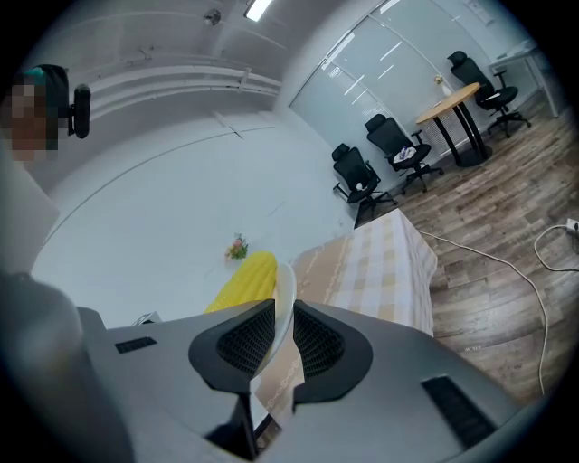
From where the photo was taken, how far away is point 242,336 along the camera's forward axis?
67 mm

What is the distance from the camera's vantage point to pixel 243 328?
69 millimetres

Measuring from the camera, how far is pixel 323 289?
38.2 cm

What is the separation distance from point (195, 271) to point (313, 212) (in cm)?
130.0

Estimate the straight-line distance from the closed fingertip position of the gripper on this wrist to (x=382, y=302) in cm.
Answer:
22.7

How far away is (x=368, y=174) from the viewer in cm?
186.6

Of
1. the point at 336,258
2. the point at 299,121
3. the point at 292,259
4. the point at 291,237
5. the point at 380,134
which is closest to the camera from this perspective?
the point at 336,258

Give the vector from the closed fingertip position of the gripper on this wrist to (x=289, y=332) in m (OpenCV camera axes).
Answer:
(0.014, 0.221, 0.220)

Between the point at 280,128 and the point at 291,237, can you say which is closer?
the point at 291,237

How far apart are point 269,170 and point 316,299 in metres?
1.45

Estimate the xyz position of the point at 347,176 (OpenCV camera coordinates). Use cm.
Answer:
(100.7, -92.3, 208.6)

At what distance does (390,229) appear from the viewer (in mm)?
342

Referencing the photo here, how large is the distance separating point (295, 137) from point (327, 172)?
2.851ft

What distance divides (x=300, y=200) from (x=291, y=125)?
1779 millimetres

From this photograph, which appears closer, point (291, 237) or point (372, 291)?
point (372, 291)

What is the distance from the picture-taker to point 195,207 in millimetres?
922

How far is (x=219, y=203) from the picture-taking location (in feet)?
3.39

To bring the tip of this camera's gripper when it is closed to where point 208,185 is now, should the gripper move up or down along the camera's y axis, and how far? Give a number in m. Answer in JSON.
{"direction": "up", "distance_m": 0.444}

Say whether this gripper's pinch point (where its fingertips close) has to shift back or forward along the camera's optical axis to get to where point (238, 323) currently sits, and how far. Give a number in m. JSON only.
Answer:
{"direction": "back", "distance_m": 0.038}

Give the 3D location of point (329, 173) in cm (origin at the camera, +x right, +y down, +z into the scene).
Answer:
(74.2, -103.3, 223.6)

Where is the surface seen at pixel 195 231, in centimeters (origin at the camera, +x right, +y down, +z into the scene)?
(-64.6, -0.1, 86.6)

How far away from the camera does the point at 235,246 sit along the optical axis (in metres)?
0.86

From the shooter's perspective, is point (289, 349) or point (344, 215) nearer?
point (289, 349)

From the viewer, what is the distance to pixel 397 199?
166.3 centimetres

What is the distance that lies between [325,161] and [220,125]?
181.6 cm

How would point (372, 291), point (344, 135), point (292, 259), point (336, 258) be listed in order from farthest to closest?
point (344, 135)
point (292, 259)
point (336, 258)
point (372, 291)

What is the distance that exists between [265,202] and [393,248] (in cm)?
114.3
